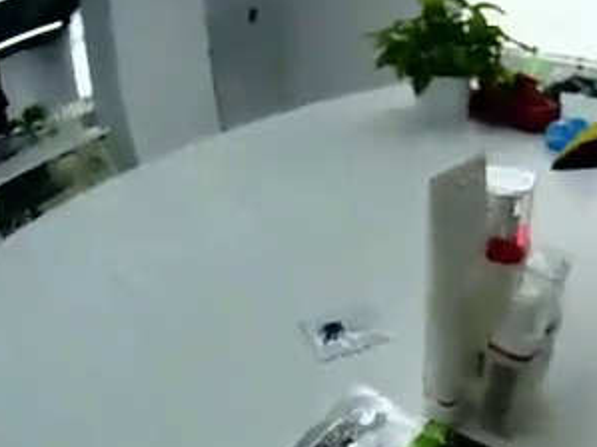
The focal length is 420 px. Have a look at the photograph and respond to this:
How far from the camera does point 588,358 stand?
0.279m

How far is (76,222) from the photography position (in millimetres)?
802

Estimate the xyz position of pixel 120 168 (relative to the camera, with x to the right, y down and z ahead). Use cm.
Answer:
(-125.6, -42.8, 279.5)

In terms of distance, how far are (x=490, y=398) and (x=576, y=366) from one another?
0.114 m

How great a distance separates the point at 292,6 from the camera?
274.9 cm

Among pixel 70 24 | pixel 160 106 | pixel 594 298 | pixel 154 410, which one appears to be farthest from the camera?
pixel 70 24

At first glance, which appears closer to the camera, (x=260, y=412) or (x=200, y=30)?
(x=260, y=412)

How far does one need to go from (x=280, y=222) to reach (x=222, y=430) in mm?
348

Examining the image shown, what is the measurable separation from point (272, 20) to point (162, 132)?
3.663ft

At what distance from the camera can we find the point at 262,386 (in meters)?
0.325

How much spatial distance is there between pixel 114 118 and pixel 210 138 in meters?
1.745

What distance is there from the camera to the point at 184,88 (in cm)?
271.8

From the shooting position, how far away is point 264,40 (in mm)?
2995

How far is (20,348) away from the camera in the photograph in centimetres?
43.9

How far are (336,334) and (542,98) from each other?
89.3cm

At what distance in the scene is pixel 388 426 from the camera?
26.6 centimetres

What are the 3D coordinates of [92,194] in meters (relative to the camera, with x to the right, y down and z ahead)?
(-0.512, -0.093, 0.964)

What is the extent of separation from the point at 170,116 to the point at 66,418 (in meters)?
2.625

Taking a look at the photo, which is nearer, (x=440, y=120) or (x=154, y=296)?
(x=154, y=296)

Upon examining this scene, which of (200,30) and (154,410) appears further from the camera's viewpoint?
(200,30)

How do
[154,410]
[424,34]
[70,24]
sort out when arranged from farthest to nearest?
1. [70,24]
2. [424,34]
3. [154,410]

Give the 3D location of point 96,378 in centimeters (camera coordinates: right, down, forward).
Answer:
(-20.7, 13.9, 36.7)

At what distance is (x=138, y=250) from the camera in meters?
0.605
